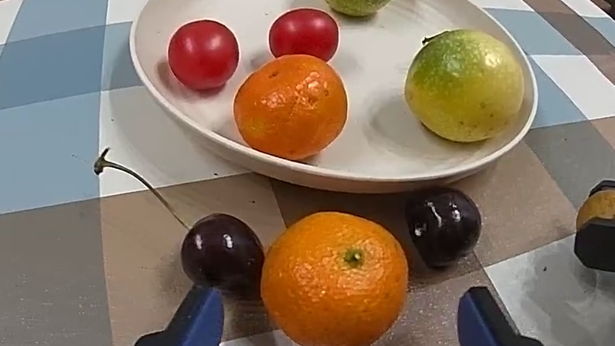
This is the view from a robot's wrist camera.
**Question:** Taking horizontal pixel position as a number rising toward the right, does the dark plum at (x=442, y=226) score lower than the stemmed cherry at (x=223, y=252)?
**Answer:** No.

**Question:** Which direction should the stemmed cherry at (x=223, y=252) be nudged, right or left, to bring it sideways toward the dark plum at (x=442, y=226) in the picture?
**Answer:** Right.

